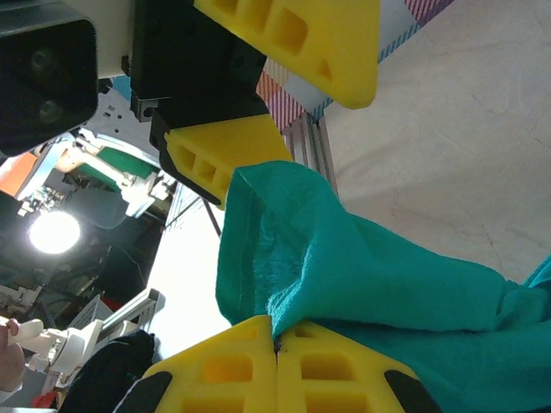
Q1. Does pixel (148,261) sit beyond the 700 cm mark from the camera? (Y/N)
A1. N

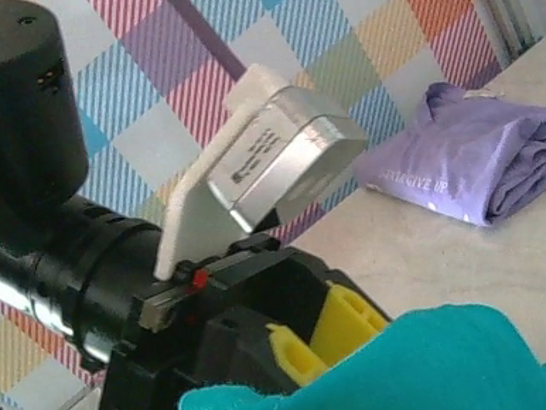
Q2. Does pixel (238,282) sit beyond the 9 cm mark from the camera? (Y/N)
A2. Y

